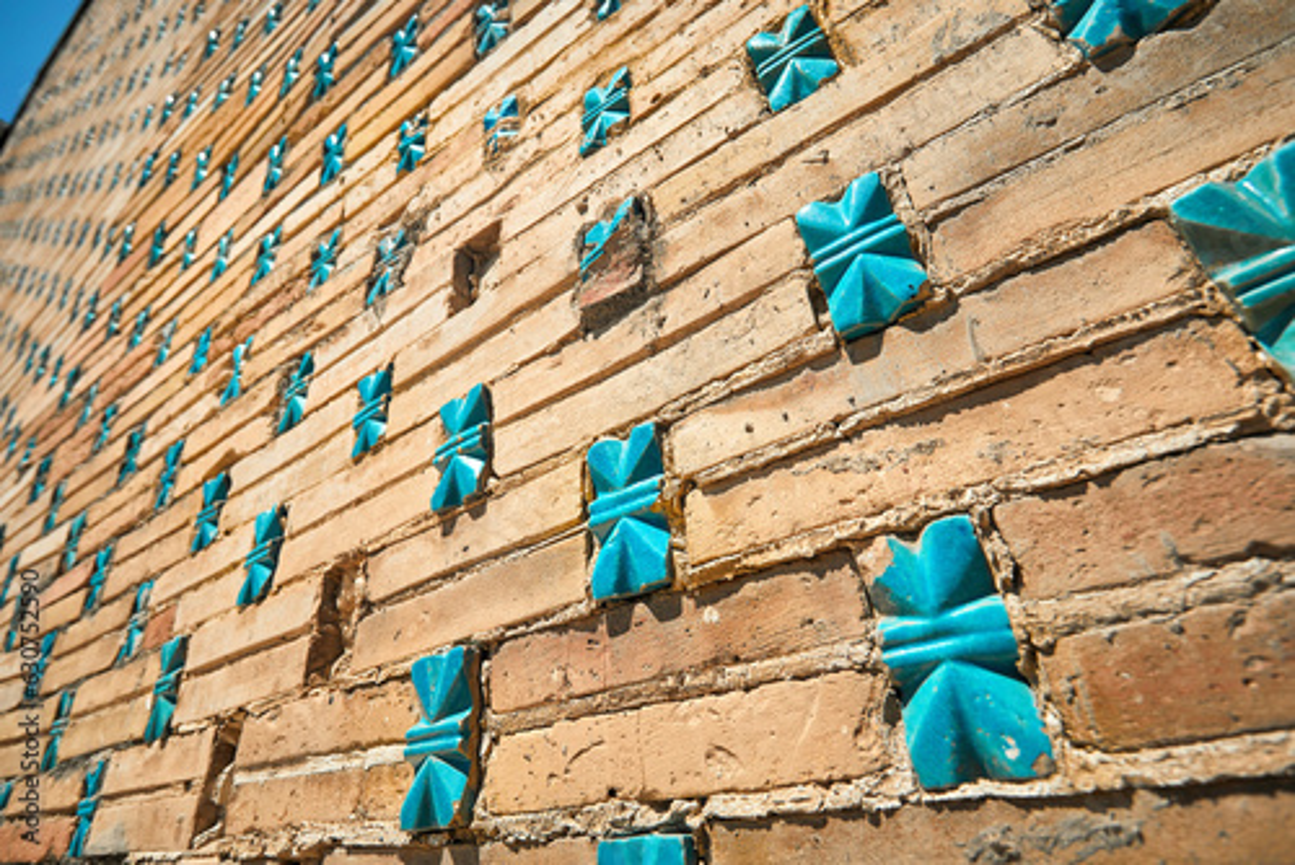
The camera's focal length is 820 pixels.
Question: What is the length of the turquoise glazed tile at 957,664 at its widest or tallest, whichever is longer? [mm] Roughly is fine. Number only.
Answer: 106

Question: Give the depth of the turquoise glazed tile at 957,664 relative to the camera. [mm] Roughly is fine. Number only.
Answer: 341

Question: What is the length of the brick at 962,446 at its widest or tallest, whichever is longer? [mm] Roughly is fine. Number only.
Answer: 261

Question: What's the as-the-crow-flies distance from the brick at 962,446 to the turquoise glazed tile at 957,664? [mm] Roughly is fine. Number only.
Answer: 98

